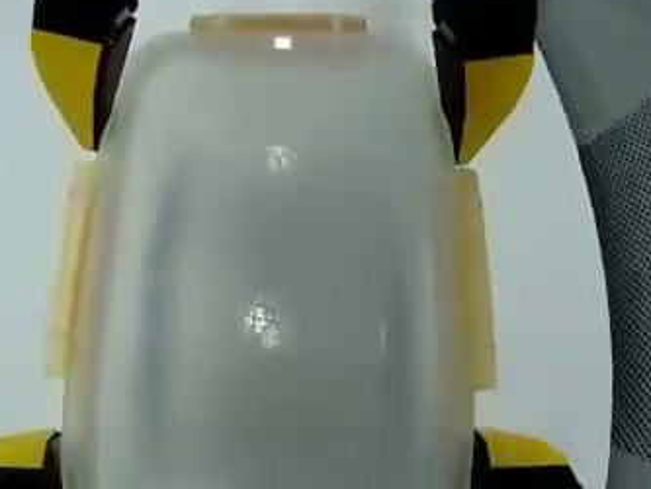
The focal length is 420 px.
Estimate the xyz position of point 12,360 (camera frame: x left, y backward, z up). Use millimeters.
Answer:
(147, -150, -57)

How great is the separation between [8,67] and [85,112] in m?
0.19

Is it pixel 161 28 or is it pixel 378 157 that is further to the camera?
pixel 161 28

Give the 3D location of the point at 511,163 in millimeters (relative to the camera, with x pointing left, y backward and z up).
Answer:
(-102, -206, 43)

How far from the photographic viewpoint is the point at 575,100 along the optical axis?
0.826 feet

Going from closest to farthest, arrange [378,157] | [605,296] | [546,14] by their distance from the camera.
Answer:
[378,157] < [605,296] < [546,14]

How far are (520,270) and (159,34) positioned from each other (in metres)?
0.24

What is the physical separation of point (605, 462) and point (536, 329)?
9.2 cm

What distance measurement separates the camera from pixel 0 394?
14.4 centimetres

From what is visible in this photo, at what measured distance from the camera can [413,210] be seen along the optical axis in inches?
5.35

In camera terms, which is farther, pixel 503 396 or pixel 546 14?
pixel 546 14

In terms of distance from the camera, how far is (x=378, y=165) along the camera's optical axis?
14.0 cm

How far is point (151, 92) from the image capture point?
0.14 metres

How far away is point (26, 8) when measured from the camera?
0.22 meters

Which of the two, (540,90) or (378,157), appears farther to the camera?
(540,90)

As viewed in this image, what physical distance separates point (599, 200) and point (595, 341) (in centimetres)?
10.9

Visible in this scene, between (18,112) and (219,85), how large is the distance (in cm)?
15.4

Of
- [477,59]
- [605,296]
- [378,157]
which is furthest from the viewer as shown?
[605,296]

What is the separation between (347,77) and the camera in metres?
0.15

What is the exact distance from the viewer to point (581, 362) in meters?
0.18

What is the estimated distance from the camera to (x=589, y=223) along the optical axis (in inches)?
7.93

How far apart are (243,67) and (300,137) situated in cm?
3.7

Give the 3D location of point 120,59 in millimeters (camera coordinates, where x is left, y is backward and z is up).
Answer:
(55, -95, 51)
